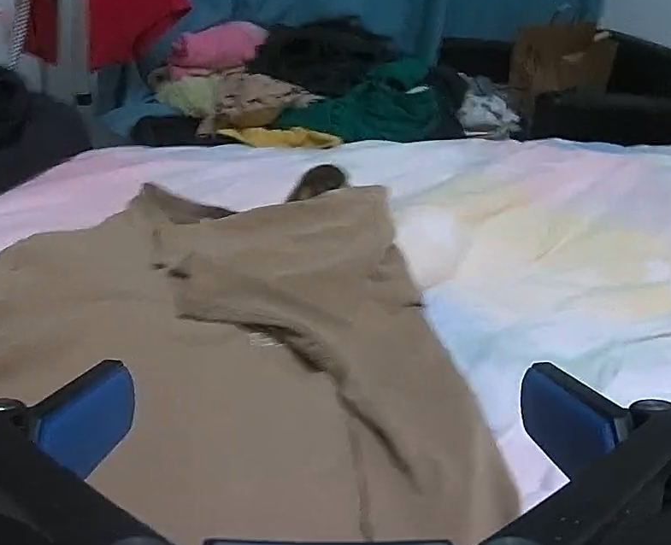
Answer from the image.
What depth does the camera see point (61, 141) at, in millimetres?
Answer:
Approximately 707 mm.
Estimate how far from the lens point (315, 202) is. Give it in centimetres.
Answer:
60.0 cm, roughly.
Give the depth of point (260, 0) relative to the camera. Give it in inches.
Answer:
63.3 in from the camera.
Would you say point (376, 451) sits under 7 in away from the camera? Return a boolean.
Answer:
false
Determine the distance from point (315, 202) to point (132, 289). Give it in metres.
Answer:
Approximately 0.197 m.
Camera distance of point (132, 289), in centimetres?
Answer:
Roughly 49.1 cm.
